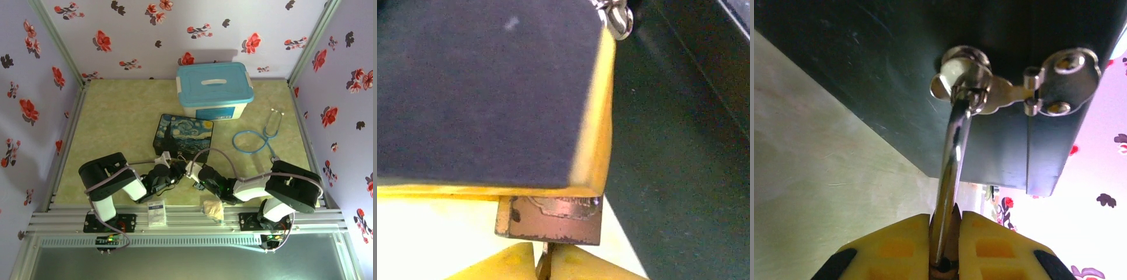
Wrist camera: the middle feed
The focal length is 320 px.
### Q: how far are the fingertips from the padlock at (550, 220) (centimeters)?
The padlock at (550, 220) is 2.4 centimeters away.

